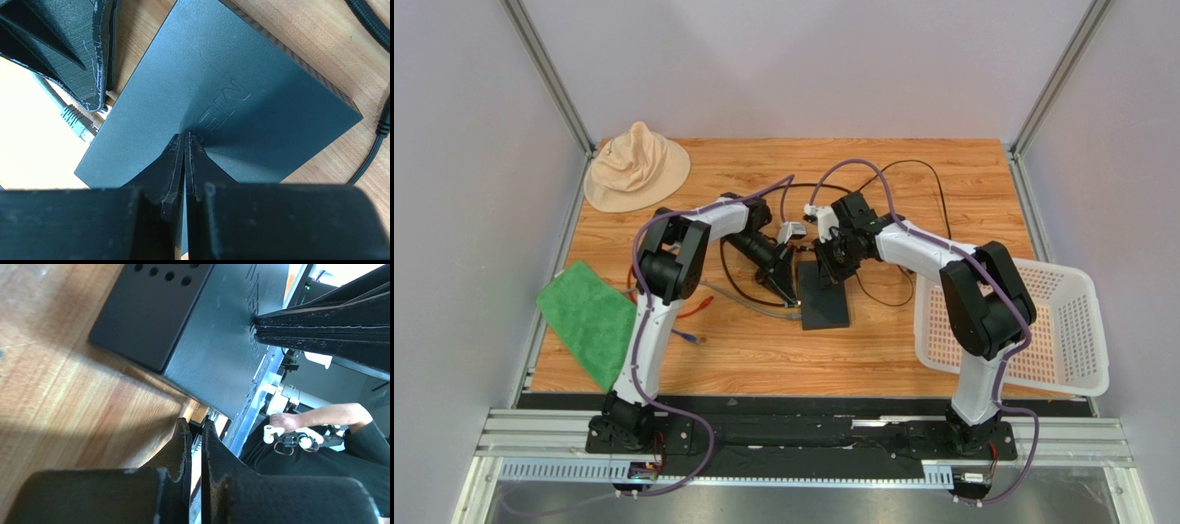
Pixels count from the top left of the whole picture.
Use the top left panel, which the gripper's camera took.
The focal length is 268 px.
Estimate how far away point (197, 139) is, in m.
0.137
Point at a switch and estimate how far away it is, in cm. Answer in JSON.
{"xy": [247, 67], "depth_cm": 12.5}
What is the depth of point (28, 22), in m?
0.116
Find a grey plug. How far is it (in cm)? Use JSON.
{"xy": [76, 120], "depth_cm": 19.5}
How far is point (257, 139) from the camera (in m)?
0.137
